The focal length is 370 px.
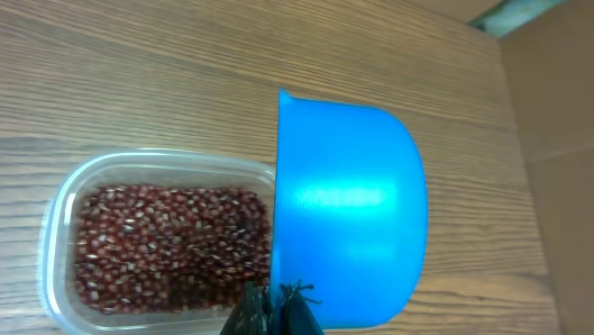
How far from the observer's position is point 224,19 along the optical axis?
36.6cm

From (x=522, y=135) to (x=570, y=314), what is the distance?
0.817ft

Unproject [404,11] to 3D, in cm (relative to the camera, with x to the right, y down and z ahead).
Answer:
(14.6, -21.2, 50.5)

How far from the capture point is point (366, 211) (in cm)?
9.7

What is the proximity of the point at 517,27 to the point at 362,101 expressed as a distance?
33.4 cm

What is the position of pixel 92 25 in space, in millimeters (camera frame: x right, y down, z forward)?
(-174, -121, 302)

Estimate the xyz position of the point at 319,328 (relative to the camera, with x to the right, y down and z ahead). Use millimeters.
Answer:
(4, 31, 70)

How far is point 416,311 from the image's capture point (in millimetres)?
382

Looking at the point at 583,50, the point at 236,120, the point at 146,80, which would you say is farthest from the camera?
the point at 583,50

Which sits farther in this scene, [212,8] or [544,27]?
[544,27]

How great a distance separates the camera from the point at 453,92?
50.9 centimetres

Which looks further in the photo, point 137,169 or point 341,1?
point 341,1

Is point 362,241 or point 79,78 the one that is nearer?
point 362,241

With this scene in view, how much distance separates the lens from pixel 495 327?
0.430 metres

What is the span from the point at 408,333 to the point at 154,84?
343 mm

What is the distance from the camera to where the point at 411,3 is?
1.695 ft

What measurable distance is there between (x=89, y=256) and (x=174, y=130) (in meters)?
0.127

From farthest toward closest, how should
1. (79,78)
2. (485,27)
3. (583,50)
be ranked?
(485,27) > (583,50) > (79,78)

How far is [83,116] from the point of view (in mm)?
280

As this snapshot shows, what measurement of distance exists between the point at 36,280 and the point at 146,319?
0.087 meters

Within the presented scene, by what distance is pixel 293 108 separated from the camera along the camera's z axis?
110mm

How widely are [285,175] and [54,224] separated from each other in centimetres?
16.4

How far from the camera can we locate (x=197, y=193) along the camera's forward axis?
10.54 inches
